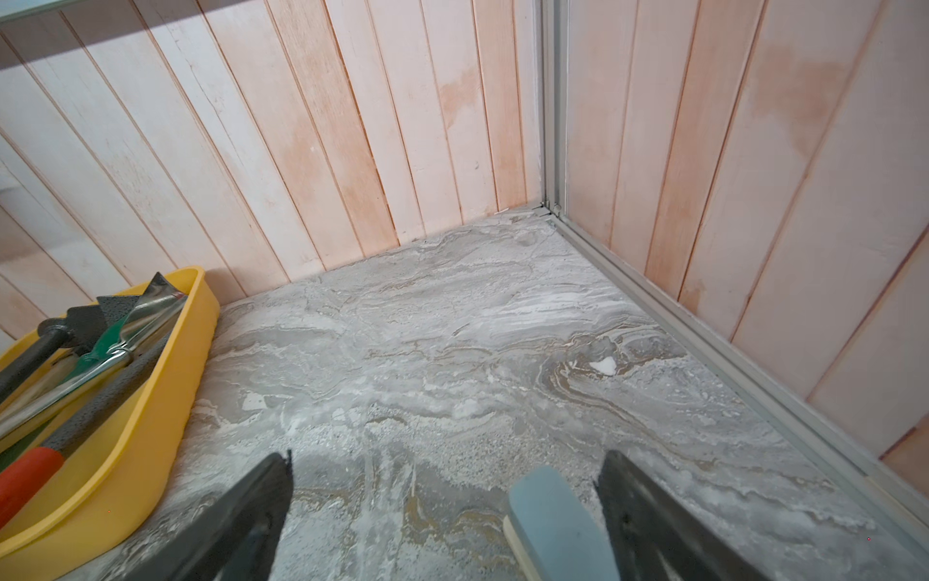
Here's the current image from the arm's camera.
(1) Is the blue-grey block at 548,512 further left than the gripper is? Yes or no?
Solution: No
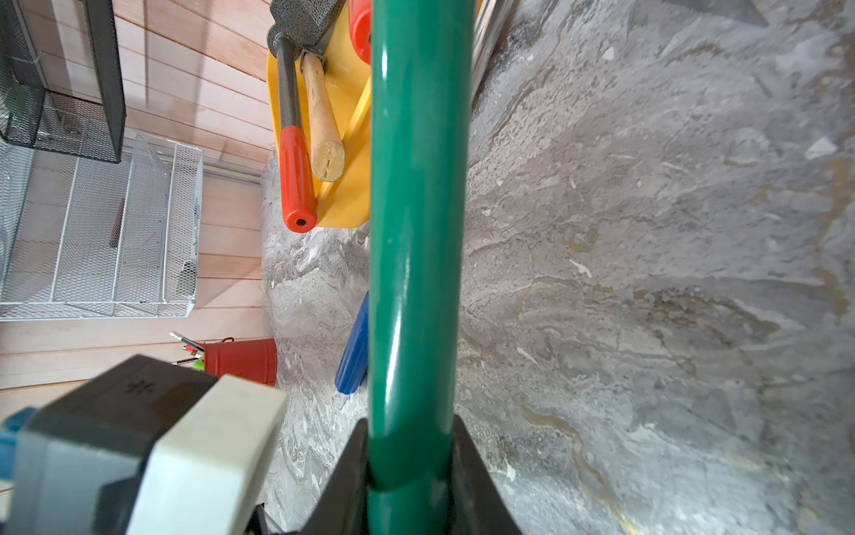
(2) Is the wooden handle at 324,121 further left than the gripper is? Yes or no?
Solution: Yes
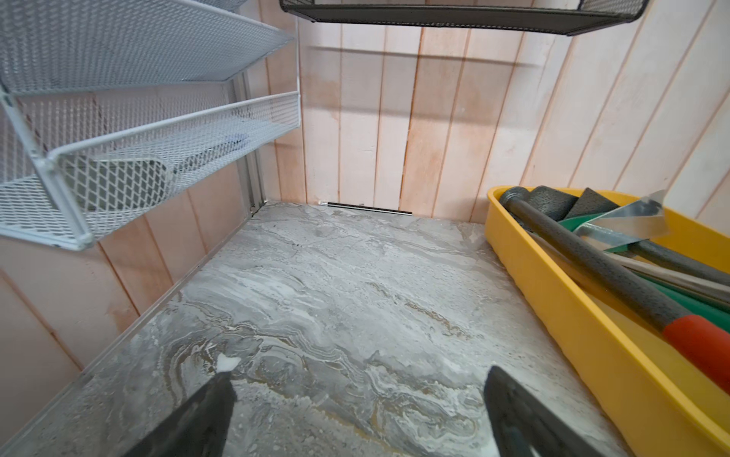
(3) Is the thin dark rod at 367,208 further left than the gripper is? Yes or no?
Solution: No
